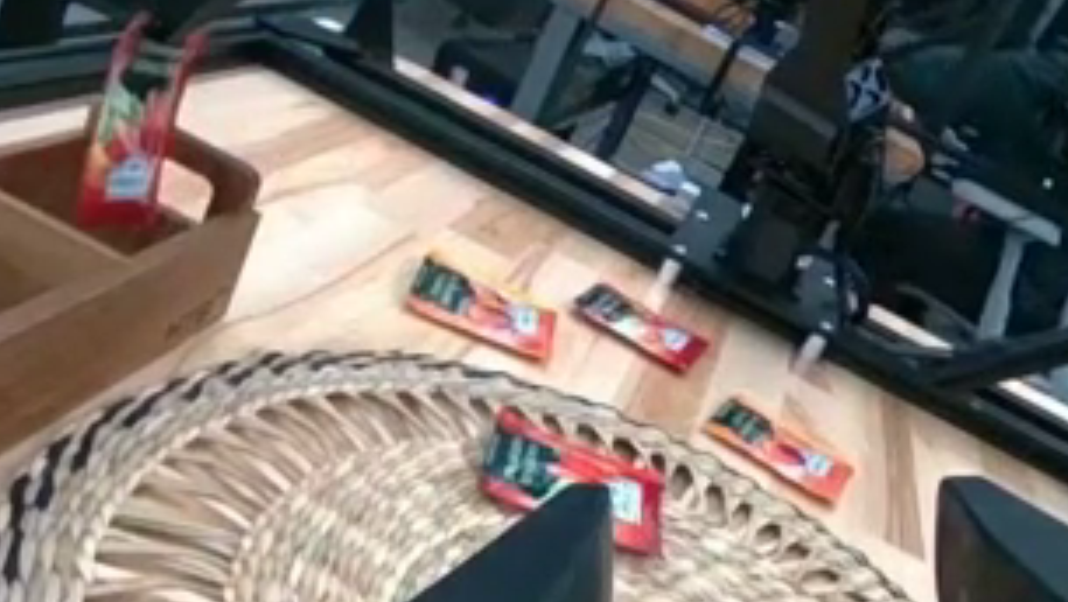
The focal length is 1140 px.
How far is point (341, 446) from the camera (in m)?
0.416
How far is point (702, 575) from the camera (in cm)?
44.9
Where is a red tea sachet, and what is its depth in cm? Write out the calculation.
Pixel: (488, 313)
Edges: (413, 280), (552, 338)
Size in the image = sqrt((552 - 413)^2 + (338 - 280)^2) = 151 px
True size: about 7.5 cm
Depth = focal length * true size / size in the image = 1140 * 7.5 / 151 = 56.6 cm
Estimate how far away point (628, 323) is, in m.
0.642
